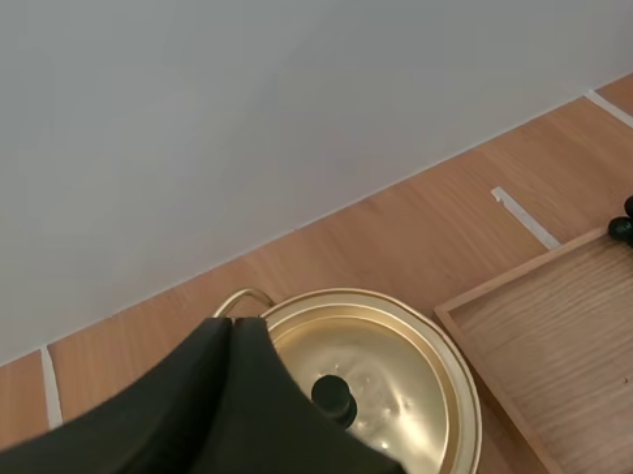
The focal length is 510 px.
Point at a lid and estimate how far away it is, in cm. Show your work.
Pixel: (380, 370)
Edge pixels: (305, 294), (476, 464)
Span in the image = sqrt((476 - 305)**2 + (464 - 294)**2) = 241 px
True span ~ 15.0 cm
Depth = focal length * true span / span in the image = 510 * 15.0 / 241 = 31.7 cm
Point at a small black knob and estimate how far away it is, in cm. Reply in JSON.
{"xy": [332, 396], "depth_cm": 29.4}
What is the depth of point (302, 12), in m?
0.350
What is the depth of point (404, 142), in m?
0.487
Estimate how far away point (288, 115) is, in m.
0.408
